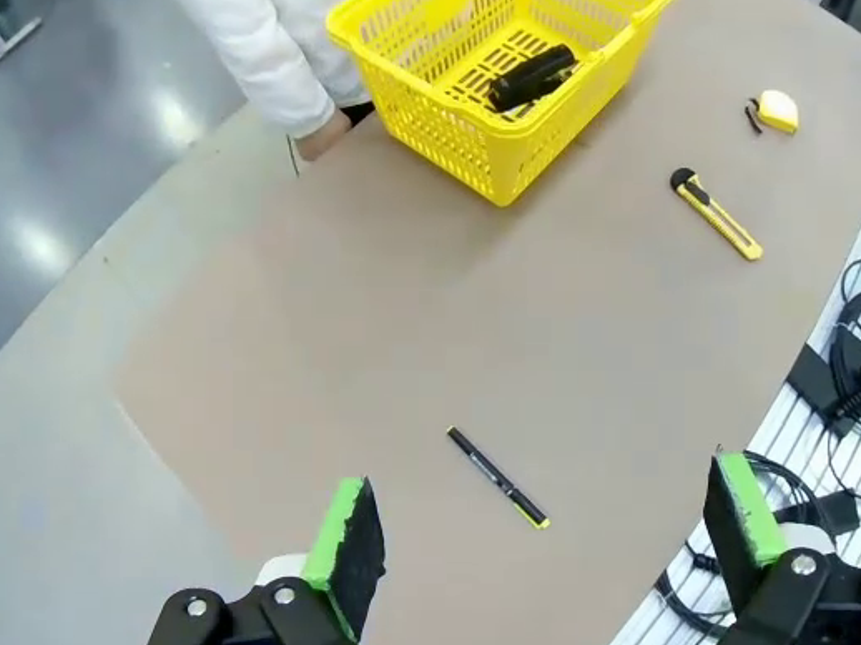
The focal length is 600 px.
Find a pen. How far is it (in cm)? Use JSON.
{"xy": [499, 477], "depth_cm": 55.7}
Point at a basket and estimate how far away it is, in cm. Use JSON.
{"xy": [507, 42], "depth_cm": 79.1}
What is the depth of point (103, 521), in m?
1.325
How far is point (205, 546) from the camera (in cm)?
132.4
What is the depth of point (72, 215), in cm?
172.5
